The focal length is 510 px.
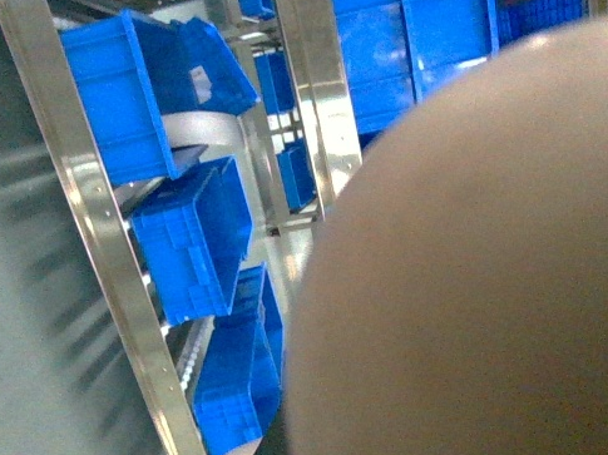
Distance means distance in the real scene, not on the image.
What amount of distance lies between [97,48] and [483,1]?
0.787 m

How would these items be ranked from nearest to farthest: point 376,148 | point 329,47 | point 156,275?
point 376,148 < point 329,47 < point 156,275

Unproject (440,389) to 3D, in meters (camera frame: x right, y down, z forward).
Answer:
(0.015, 0.018, 0.054)

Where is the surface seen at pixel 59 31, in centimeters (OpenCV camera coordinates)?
(-50.6, -40.7, 105.8)

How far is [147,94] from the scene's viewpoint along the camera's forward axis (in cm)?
107.2

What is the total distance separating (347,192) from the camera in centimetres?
7.4

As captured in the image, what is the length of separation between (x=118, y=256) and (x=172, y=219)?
0.147 m

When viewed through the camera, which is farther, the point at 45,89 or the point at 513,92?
the point at 45,89

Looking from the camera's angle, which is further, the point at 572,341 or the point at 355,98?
the point at 355,98

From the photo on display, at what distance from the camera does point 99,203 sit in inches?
44.89

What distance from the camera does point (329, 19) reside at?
96.0cm

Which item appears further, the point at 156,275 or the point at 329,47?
the point at 156,275

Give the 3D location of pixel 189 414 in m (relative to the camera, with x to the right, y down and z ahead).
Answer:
(-0.287, 0.473, 1.271)

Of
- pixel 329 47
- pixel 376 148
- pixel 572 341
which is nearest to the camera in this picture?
pixel 572 341

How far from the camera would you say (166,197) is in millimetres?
1329

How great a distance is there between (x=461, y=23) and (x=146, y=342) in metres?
0.977

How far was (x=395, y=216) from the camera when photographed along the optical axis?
0.062m

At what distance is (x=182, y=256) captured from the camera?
1232 millimetres

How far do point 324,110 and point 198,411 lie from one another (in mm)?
861

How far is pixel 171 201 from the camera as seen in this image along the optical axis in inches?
50.14

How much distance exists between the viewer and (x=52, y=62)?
106.7cm

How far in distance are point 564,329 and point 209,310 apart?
4.154 ft
